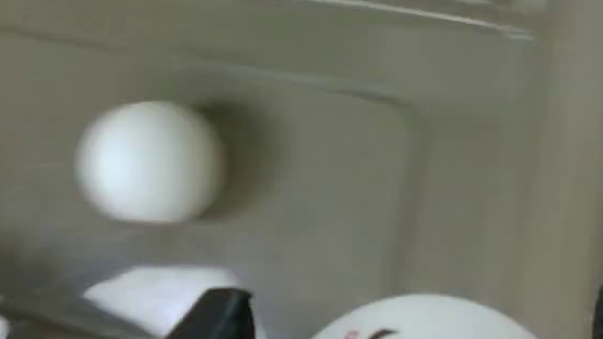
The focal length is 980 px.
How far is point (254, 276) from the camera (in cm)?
32.1
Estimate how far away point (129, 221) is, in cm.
33.6
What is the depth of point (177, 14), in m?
0.346
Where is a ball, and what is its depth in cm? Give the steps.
Pixel: (149, 157)
Endpoints: (76, 162), (223, 162)
Size in pixels = 223 - 76 = 147 px
True size ≈ 4.5 cm
Distance = focal length * true size / size in pixels = 980 * 4.5 / 147 = 30.0 cm
